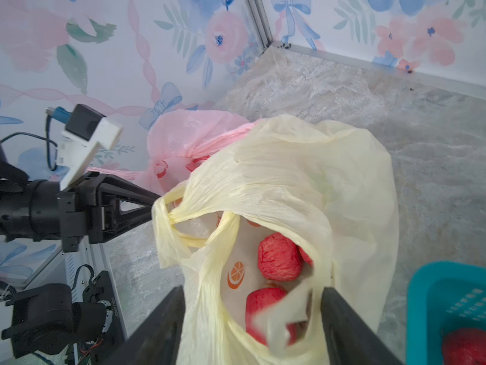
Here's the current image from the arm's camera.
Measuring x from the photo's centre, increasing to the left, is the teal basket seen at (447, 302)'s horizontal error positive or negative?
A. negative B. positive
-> A
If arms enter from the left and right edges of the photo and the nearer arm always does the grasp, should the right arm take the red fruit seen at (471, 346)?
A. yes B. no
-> A
